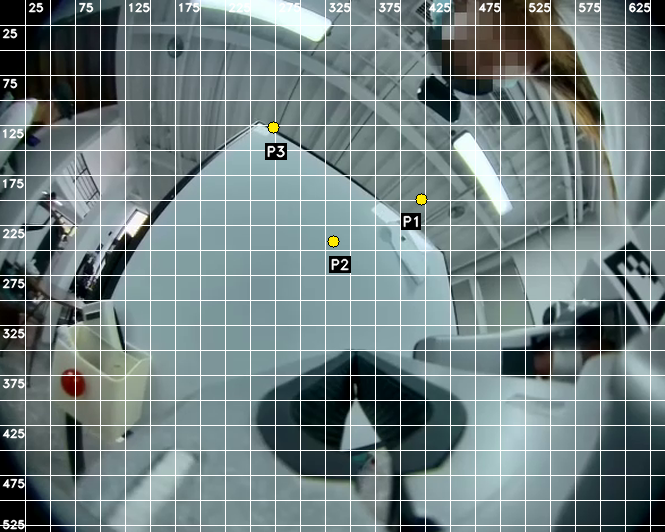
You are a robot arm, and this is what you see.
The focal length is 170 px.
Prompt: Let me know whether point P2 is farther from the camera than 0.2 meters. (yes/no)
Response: yes

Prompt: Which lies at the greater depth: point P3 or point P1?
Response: point P1

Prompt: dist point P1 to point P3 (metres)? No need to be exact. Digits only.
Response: 1.8

